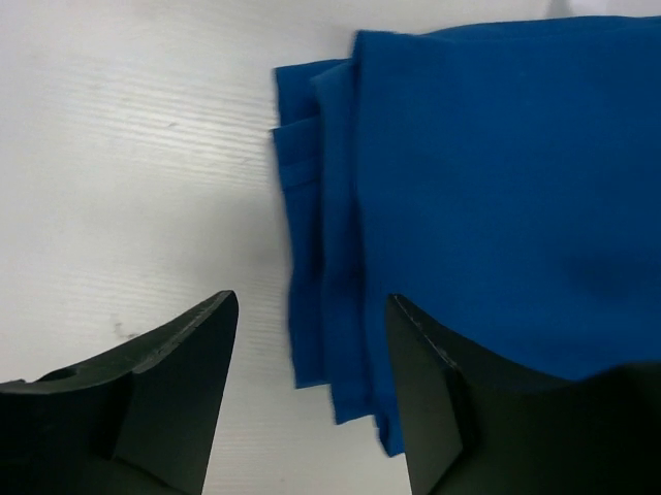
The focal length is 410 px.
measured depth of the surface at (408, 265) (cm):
23.7
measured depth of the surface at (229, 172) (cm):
24.2
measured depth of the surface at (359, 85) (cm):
21.2
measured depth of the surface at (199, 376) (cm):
10.7
